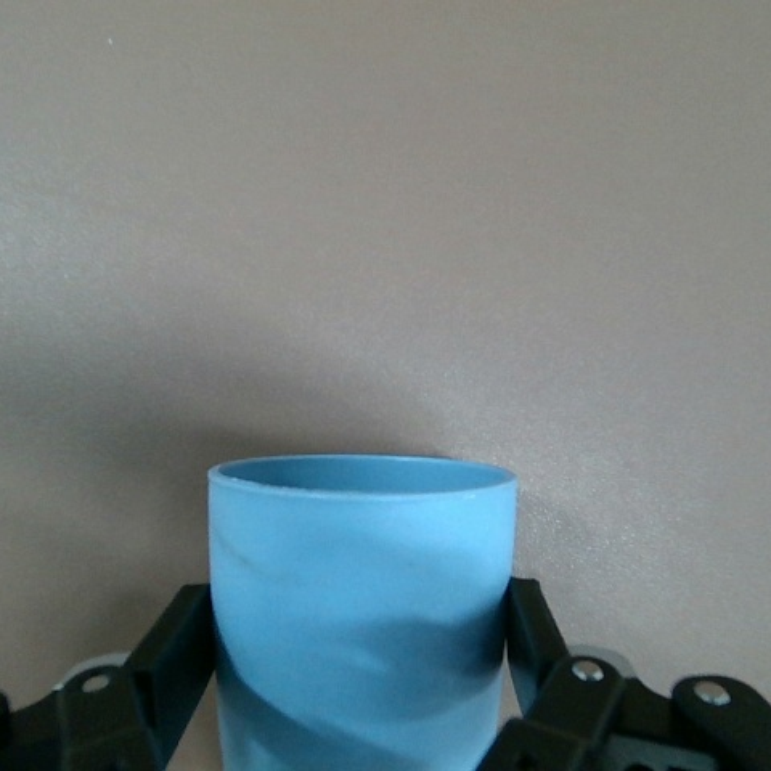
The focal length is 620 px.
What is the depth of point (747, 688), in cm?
10.4
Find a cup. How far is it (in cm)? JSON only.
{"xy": [360, 569], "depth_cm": 12.3}
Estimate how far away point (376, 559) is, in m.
0.123
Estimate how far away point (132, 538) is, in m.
0.189
